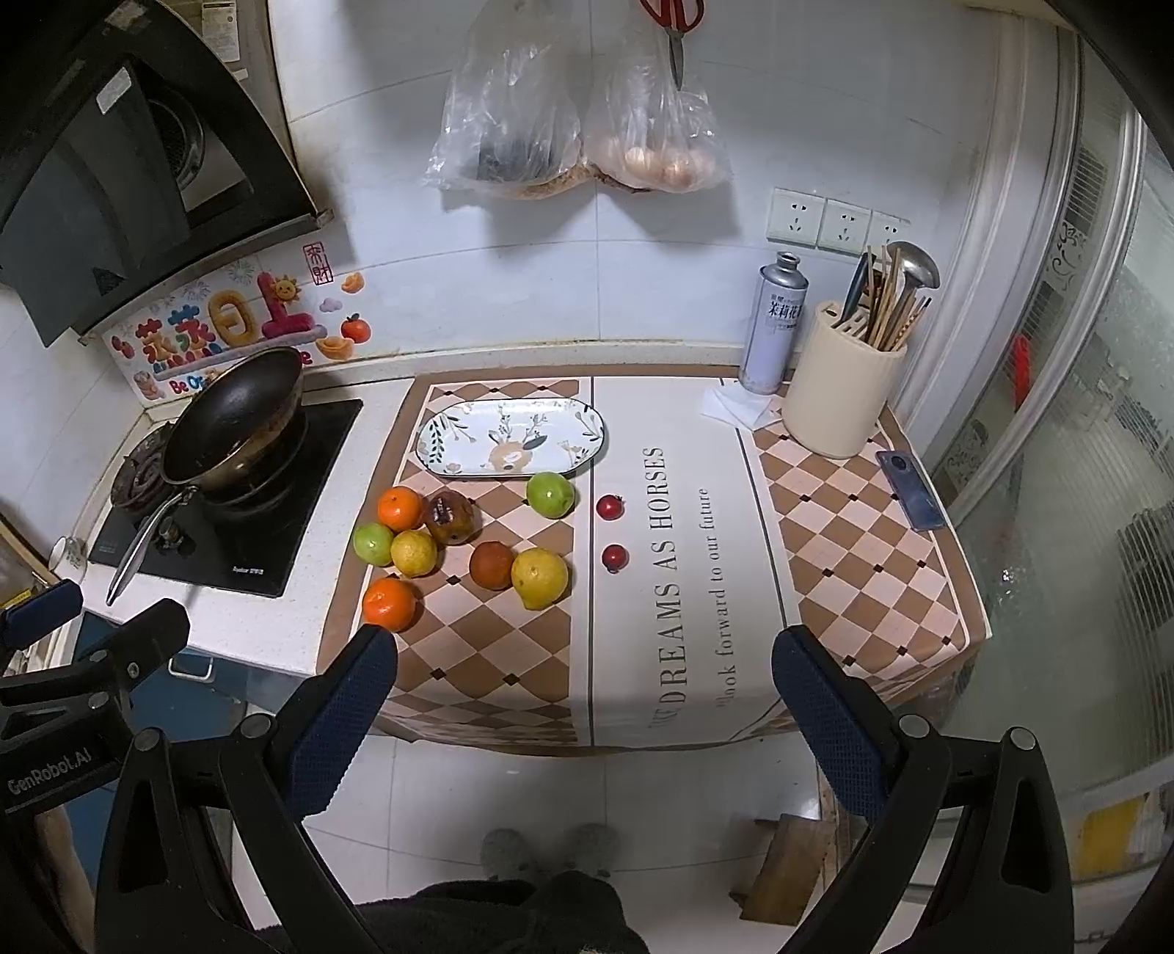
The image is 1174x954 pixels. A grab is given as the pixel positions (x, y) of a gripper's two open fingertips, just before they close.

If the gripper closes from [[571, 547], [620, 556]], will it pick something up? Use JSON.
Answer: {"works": false, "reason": "finger_hits_object"}

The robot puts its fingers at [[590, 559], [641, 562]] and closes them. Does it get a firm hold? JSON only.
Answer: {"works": true}

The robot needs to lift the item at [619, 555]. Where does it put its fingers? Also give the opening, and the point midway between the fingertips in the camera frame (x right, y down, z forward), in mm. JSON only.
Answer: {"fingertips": [[591, 556], [641, 564]], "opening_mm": 61, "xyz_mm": [38, 74, 535]}

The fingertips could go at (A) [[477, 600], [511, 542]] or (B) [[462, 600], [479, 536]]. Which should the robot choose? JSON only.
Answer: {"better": "A", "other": "slips"}

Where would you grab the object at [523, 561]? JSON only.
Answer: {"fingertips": [[529, 616], [554, 548]]}

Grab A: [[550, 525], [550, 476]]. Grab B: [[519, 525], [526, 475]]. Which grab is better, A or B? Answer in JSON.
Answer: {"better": "A", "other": "slips"}

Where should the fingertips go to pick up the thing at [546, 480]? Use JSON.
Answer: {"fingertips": [[518, 496], [584, 500]]}

